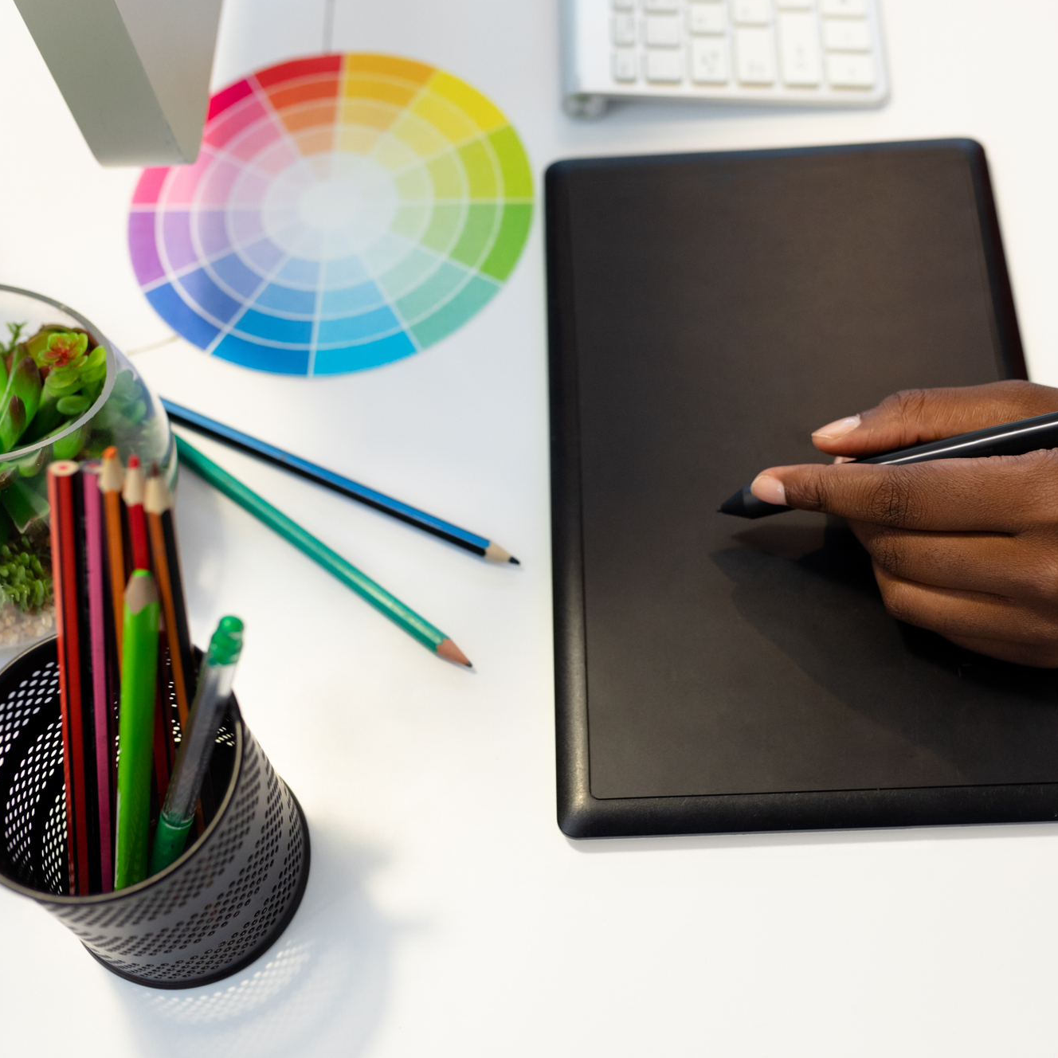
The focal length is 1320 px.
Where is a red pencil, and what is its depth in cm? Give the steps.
Location: (69, 667)
Edges: (59, 460), (79, 893)
Span in the image = √((79 − 59)² + (893 − 460)²) = 433 px
Actual span ≈ 11.5 cm
Distance = focal length × actual span ÷ span in the image = 1320 × 11.5 ÷ 433 = 35.1 cm
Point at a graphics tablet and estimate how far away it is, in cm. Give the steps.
Location: (781, 596)
Edges: (730, 154), (811, 824)
Span in the image = √((811 − 730)² + (824 − 154)²) = 675 px
Actual span ≈ 25.7 cm
Distance = focal length × actual span ÷ span in the image = 1320 × 25.7 ÷ 675 = 50.3 cm
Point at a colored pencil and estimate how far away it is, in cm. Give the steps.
Location: (98, 676)
Edges: (91, 464), (104, 890)
Span in the image = √((104 − 91)² + (890 − 464)²) = 426 px
Actual span ≈ 11.3 cm
Distance = focal length × actual span ÷ span in the image = 1320 × 11.3 ÷ 426 = 35.0 cm
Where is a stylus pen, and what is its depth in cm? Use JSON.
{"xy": [1024, 436], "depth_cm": 44.5}
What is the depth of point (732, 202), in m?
0.58
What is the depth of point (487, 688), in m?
0.48
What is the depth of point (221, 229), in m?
0.60
